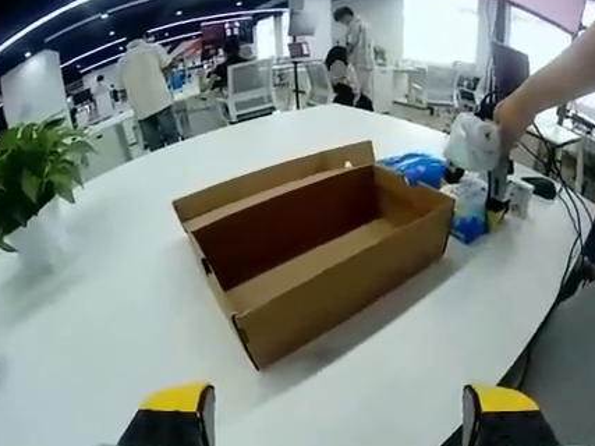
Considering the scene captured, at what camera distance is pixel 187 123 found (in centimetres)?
296.0

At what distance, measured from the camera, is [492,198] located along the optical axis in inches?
14.73

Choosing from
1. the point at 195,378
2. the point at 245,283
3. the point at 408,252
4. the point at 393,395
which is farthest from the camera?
the point at 245,283

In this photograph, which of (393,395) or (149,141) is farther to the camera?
(149,141)

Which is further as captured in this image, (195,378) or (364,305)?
(364,305)

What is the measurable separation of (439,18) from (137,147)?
4924 mm

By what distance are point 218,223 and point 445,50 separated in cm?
516.9

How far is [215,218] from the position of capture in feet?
1.55

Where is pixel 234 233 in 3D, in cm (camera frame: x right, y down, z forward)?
(-7.8, 1.2, 36.3)

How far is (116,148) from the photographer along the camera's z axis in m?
2.62

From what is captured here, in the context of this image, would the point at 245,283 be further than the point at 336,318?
Yes

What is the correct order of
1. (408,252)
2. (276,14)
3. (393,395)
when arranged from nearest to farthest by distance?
(393,395) → (408,252) → (276,14)

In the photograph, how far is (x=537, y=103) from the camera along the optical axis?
0.885 ft

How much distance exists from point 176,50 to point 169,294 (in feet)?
21.99

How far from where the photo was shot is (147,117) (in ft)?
7.83

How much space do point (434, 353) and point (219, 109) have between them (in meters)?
3.18

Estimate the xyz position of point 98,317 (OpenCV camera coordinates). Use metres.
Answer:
(-0.306, 0.127, 0.352)

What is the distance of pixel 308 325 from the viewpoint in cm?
27.7

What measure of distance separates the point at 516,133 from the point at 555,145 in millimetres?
481

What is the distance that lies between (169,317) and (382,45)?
5.97 m

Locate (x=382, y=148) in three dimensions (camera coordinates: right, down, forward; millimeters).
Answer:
(223, -205, 753)

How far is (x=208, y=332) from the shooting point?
0.32 m

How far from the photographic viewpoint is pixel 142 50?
199.0cm
